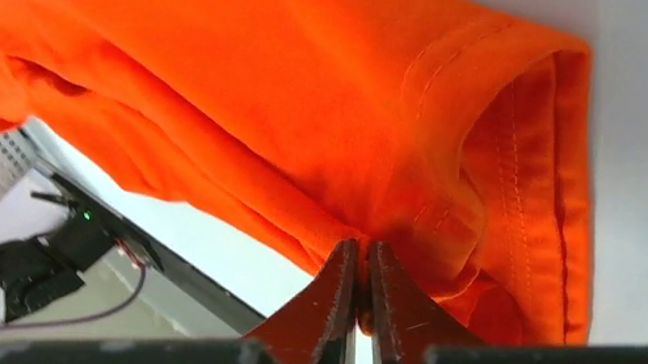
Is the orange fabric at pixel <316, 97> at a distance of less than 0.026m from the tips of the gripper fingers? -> No.
